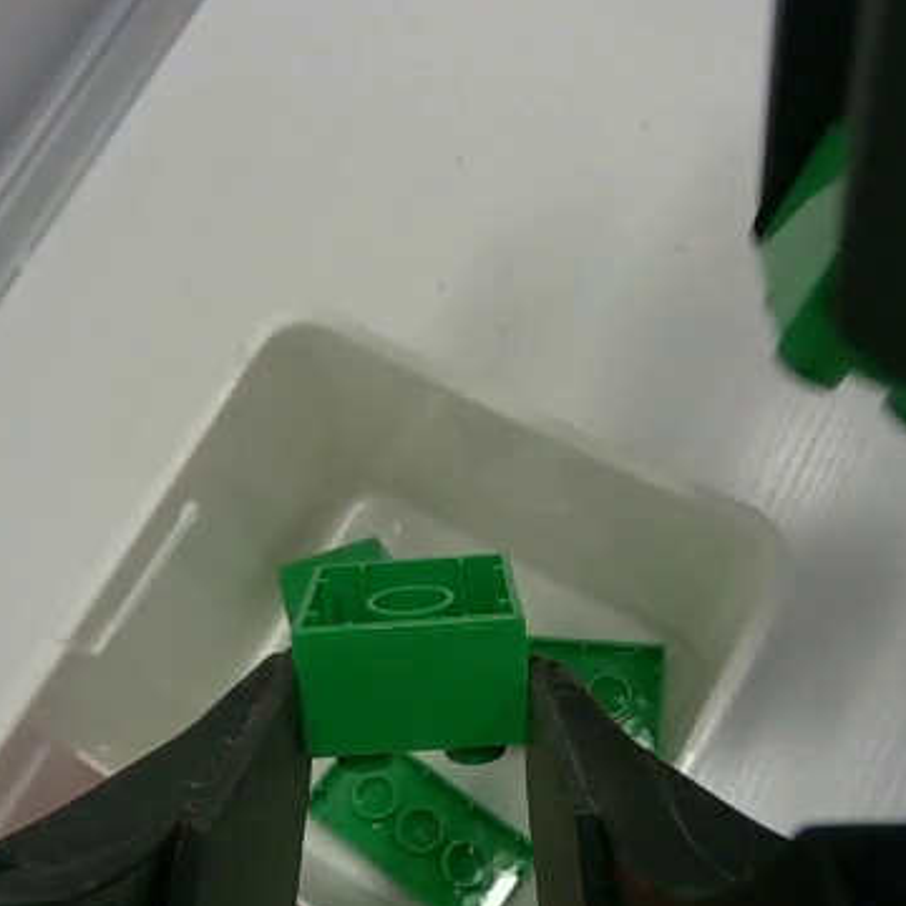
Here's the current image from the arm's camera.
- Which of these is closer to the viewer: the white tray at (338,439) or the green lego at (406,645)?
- The green lego
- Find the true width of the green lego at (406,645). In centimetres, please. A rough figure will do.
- ~3 centimetres
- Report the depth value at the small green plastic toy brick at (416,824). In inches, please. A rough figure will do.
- ~11 inches
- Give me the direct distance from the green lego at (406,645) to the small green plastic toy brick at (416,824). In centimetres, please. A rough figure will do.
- ~16 centimetres
